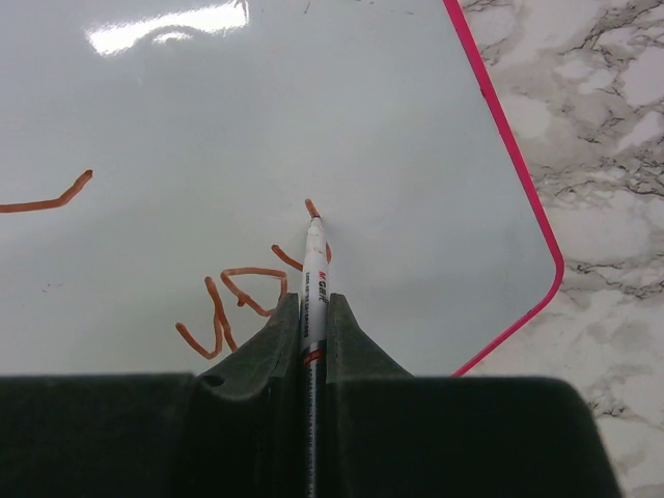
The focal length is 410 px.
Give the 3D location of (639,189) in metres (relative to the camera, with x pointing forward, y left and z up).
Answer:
(0.297, -0.225, 0.046)

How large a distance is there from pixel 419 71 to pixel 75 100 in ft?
0.462

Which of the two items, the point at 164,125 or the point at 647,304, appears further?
the point at 647,304

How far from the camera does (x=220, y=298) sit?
0.191 m

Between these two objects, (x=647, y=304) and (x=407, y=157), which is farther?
(x=647, y=304)

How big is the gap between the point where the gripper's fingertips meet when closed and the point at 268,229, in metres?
0.054

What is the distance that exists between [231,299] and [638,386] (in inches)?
11.34

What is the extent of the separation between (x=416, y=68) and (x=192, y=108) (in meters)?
0.100

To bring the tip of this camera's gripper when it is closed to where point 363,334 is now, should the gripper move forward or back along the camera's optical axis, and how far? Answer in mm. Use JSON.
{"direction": "back", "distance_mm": 46}

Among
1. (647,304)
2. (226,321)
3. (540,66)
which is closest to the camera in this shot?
(226,321)

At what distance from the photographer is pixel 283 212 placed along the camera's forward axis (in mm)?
186

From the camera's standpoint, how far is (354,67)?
17.4 cm

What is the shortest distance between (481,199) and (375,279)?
0.073 meters

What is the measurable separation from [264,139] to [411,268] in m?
0.103

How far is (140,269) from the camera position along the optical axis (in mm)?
174

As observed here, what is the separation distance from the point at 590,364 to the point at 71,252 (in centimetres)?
32.3

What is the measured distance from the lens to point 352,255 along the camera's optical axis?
0.207m

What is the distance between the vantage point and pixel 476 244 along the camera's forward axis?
0.230 meters

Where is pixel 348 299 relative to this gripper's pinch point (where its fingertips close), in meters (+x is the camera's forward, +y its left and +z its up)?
(0.066, -0.013, -0.006)

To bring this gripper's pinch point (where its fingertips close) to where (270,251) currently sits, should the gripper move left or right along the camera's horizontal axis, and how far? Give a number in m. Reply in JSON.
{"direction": "left", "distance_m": 0.024}

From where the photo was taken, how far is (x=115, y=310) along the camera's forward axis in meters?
0.176

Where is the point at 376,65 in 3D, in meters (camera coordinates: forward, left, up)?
(0.177, -0.018, 0.081)

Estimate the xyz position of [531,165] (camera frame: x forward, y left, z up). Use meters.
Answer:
(0.302, -0.147, 0.064)

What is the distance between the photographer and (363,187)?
0.195 m

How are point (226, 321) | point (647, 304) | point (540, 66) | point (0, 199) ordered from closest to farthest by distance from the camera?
point (0, 199) → point (226, 321) → point (647, 304) → point (540, 66)

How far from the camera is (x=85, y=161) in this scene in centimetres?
15.3
